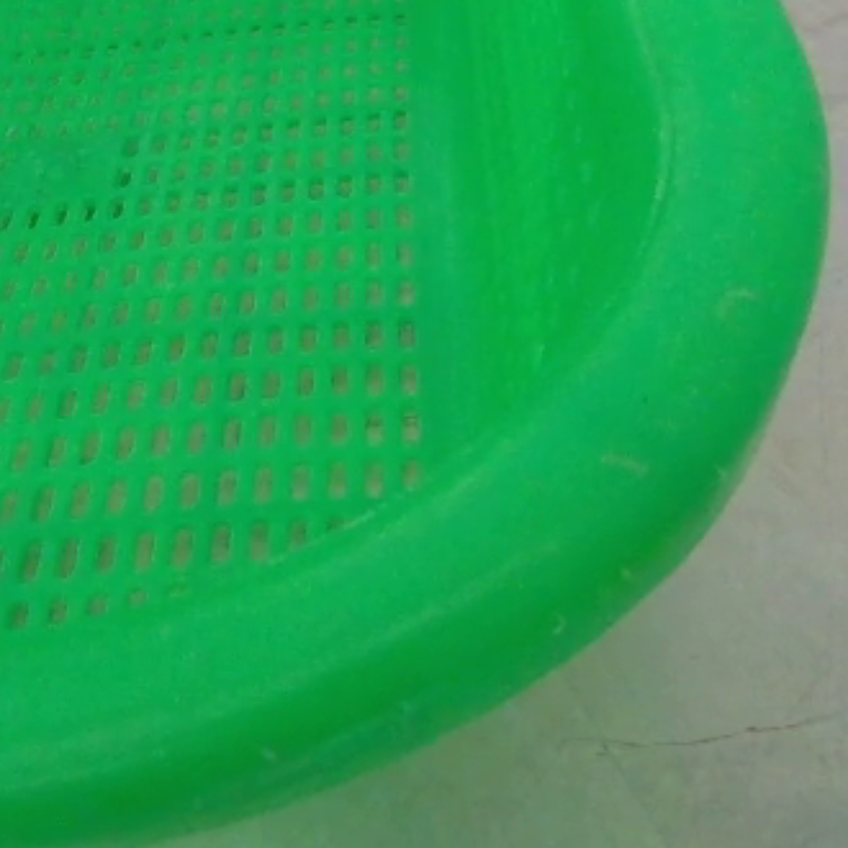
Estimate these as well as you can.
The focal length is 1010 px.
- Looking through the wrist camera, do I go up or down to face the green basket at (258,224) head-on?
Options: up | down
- up
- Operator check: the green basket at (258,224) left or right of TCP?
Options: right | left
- left
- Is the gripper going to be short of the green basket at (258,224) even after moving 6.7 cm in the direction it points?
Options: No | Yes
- Yes
